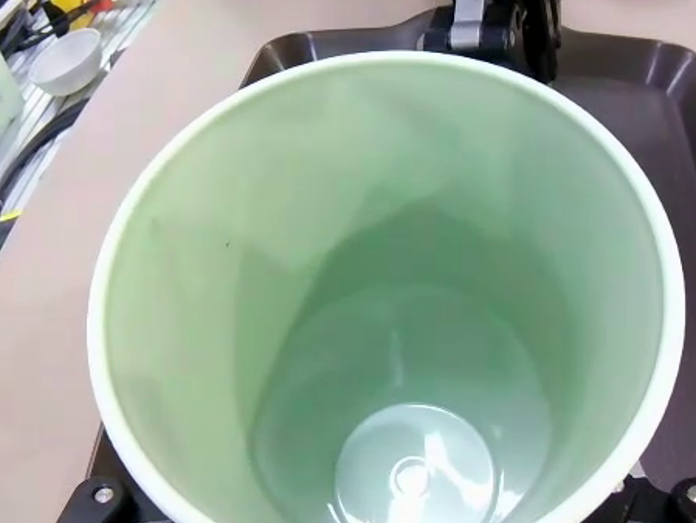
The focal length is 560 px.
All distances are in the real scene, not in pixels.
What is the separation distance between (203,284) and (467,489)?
0.097 m

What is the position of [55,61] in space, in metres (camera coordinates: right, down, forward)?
(-0.408, -0.267, 0.668)

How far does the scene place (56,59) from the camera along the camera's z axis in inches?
26.27

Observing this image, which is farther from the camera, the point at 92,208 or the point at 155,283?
the point at 92,208

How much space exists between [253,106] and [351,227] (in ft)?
0.134

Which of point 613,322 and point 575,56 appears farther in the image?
point 575,56

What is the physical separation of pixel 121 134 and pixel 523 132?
0.333 m

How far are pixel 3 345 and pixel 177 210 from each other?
10.02 inches

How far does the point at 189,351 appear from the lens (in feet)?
0.363

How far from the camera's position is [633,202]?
0.084m

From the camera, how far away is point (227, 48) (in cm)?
40.1

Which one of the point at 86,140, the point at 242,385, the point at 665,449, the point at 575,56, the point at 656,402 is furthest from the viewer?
the point at 86,140

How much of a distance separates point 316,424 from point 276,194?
7.2cm

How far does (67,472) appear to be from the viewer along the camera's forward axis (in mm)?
235

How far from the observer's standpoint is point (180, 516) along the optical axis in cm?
6.4

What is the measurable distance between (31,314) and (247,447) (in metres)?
0.231

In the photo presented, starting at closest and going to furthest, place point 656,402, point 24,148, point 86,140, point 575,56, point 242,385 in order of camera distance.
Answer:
1. point 656,402
2. point 242,385
3. point 575,56
4. point 86,140
5. point 24,148

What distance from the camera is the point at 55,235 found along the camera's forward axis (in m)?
0.325

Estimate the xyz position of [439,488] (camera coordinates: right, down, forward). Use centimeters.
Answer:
(2.6, 6.7, 15.5)

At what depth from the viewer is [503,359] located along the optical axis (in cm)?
14.7

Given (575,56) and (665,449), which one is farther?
(575,56)

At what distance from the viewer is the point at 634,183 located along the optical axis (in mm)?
83

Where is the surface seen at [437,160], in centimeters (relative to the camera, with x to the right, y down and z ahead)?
(1.9, -2.2, 12.0)
